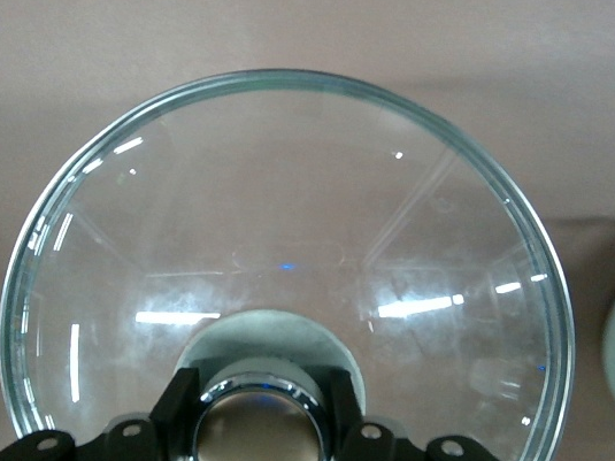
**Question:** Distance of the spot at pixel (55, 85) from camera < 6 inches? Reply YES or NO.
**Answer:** NO

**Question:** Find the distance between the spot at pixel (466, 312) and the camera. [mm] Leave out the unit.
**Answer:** 255

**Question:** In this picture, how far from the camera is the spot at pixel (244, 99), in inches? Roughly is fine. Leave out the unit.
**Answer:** 10

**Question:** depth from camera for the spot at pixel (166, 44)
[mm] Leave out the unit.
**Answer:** 370

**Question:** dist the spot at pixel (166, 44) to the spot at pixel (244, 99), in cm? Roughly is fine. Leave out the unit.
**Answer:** 17

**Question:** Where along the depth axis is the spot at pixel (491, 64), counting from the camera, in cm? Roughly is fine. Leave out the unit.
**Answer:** 37

